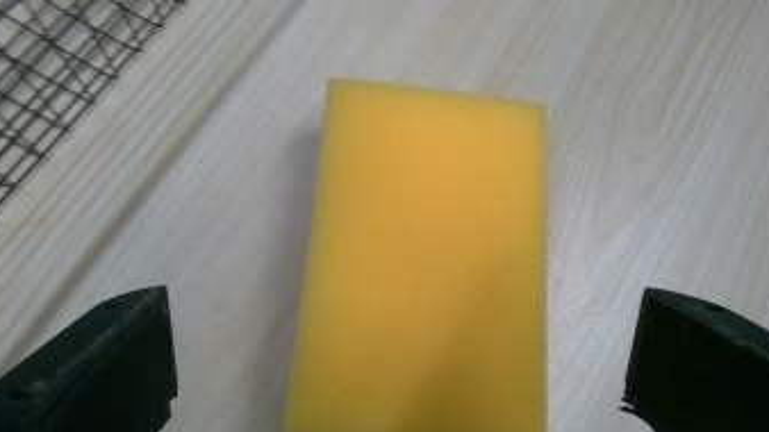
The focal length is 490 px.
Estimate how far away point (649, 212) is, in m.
0.18
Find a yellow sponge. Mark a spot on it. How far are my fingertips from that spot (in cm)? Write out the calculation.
Where the fingertips would meet: at (402, 301), depth: about 11.2 cm
Yellow sponge: at (419, 376), depth: about 13.0 cm
Ahead = object depth - fingertip depth = 13.0 - 11.2 = 1.8 cm
Right of the fingertips: about 0.6 cm
Down from the fingertips: about 2.1 cm
Distance = sqrt(ahead^2 + right^2 + down^2) = sqrt(1.8^2 + 0.6^2 + 2.1^2) = 2.8 cm
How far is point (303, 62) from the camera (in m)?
0.19
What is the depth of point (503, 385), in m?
0.13
